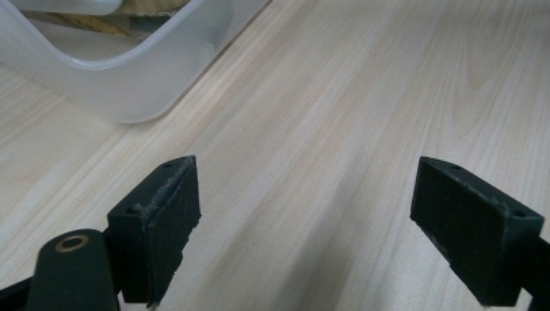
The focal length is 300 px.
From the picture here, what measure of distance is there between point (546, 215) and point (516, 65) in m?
0.107

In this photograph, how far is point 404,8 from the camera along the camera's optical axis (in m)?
0.216

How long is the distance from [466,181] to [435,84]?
12.9cm

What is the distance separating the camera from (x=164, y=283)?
0.225 ft

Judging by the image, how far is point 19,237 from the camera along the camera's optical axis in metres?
0.129

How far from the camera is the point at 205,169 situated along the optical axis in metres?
0.148

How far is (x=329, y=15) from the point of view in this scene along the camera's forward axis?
208 millimetres

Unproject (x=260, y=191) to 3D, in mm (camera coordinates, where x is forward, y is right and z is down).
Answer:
(144, -7, 18)

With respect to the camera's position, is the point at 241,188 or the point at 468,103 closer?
the point at 241,188

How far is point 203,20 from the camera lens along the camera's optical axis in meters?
0.142

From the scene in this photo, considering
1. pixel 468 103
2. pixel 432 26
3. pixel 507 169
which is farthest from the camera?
pixel 432 26

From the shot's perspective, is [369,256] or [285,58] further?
[285,58]

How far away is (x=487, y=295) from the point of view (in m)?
0.068

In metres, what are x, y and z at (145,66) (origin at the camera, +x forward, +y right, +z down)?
(0.125, -0.055, -0.038)

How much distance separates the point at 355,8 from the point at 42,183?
0.722 feet

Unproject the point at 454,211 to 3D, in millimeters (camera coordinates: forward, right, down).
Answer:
(78, 48, 15)

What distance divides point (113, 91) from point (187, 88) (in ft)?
0.170

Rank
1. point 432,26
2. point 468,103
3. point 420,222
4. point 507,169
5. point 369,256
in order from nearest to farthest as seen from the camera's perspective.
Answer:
point 420,222 → point 369,256 → point 507,169 → point 468,103 → point 432,26

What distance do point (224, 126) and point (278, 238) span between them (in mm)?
67

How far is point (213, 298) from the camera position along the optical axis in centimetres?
12.1

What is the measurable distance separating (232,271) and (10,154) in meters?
0.125

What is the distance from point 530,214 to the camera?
0.062 metres

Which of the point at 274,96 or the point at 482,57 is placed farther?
the point at 482,57
